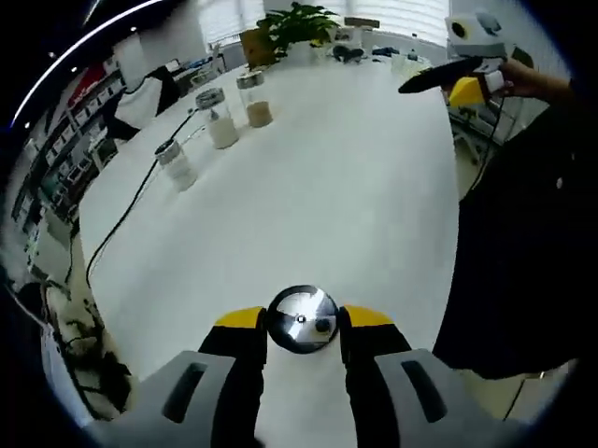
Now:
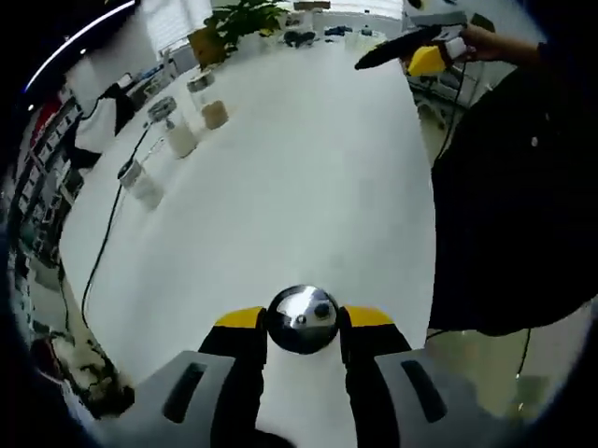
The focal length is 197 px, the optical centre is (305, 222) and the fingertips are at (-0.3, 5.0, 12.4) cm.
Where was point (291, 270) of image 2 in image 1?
[303, 273]
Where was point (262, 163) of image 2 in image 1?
[297, 169]
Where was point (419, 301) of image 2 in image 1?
[430, 315]
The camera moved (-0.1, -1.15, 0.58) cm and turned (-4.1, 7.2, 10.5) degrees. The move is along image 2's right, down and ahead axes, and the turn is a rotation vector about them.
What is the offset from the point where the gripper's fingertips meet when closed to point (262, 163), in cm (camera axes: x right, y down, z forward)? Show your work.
Same point in image 1: (297, 169)
Lens distortion: small
Corrected for the turn = (297, 169) rotated by (4.1, -7.2, -10.5) degrees = (260, 157)
Parallax in y = 157 − 163 = -6 px, too small to triangulate
Depth ≈ 28.4 cm
Right of the camera ≈ -6.6 cm
Down from the camera ≈ -9.0 cm
Offset = (right, down, depth) − fingertips = (-6.6, -9.0, 28.4) − (-0.3, 5.0, 12.4) = (-6.3, -14.0, 16.0) cm
Between the fingers? no
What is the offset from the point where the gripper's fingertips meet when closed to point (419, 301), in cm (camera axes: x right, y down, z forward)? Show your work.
Same point in image 1: (430, 315)
Lens distortion: too large to triangulate
Depth ≈ 17.7 cm
Right of the camera ≈ 12.4 cm
Down from the camera ≈ 8.5 cm
Offset = (right, down, depth) − fingertips = (12.4, 8.5, 17.7) − (-0.3, 5.0, 12.4) = (12.7, 3.5, 5.3) cm
Between the fingers? no
